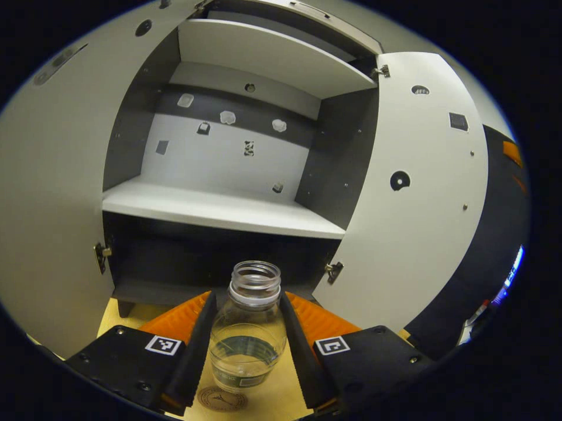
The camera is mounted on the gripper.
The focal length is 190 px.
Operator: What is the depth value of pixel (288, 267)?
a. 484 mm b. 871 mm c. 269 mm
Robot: a. 484 mm
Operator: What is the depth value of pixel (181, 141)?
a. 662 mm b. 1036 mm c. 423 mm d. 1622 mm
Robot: c. 423 mm
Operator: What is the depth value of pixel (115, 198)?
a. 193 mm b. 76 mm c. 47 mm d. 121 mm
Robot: a. 193 mm
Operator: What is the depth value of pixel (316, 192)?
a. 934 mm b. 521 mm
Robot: b. 521 mm
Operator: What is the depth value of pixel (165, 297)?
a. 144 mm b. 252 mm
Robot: b. 252 mm
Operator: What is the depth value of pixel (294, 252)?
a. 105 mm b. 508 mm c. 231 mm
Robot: b. 508 mm
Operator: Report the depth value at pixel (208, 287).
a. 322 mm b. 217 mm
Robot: a. 322 mm
